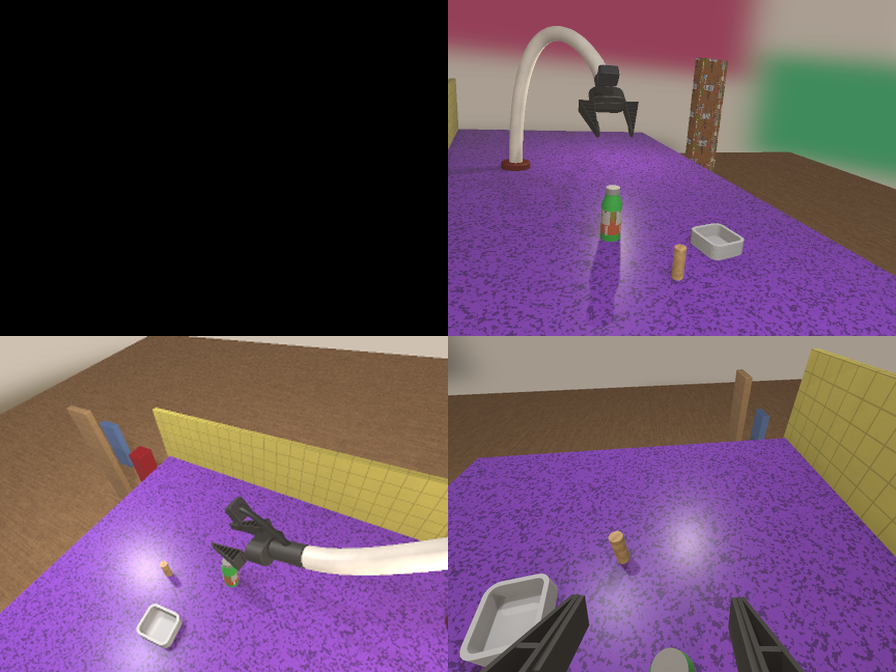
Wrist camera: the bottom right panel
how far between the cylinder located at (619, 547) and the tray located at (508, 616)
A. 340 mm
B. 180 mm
B. 180 mm
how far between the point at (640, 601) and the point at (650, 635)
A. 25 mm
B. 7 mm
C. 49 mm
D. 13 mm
C. 49 mm
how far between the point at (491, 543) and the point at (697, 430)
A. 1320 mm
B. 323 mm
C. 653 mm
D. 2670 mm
D. 2670 mm
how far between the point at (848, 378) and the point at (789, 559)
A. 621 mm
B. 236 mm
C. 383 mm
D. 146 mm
C. 383 mm
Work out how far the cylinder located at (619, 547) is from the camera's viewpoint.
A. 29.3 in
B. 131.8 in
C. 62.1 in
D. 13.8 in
D. 13.8 in
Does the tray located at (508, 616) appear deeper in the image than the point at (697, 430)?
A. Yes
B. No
B. No
